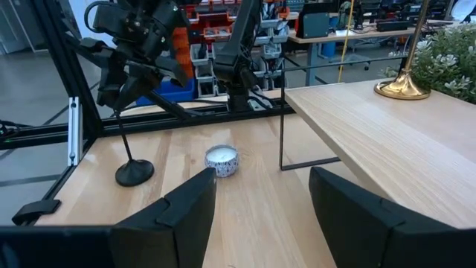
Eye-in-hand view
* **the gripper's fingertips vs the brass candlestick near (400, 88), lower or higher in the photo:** Lower.
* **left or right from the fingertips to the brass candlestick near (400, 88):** Right.
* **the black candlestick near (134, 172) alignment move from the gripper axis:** Left by 20 cm, down by 16 cm.
